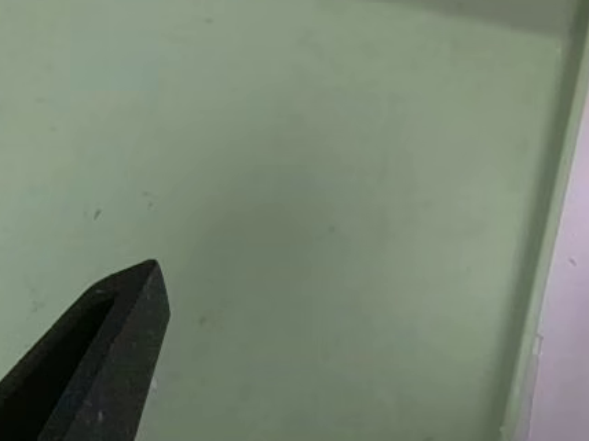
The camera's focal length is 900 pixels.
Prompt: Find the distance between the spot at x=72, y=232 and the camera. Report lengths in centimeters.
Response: 24 cm

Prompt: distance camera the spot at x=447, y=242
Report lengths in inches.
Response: 9 in

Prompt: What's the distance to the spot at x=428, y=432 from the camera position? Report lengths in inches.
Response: 8 in

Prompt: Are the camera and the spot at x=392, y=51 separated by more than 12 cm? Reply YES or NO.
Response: YES

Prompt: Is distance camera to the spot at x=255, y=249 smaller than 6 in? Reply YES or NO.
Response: NO

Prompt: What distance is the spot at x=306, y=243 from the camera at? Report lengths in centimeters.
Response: 23 cm

